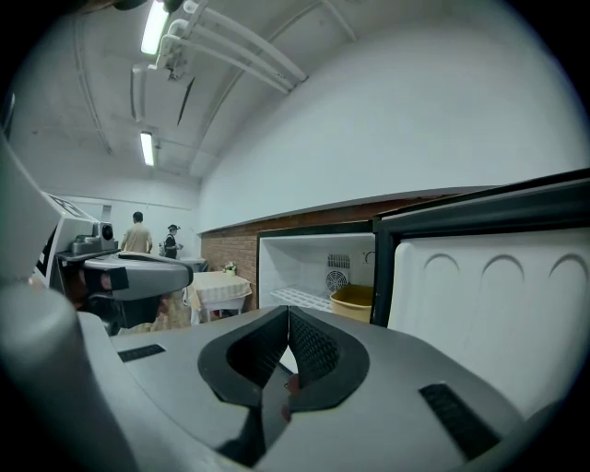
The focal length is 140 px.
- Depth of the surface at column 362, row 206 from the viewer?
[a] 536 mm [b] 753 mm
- b
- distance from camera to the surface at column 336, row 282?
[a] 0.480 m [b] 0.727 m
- a
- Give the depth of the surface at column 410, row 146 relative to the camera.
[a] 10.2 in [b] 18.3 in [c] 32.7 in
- b
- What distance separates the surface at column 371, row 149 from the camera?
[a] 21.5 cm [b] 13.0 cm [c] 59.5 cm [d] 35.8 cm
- c
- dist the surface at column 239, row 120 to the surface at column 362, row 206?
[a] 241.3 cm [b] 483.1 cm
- a
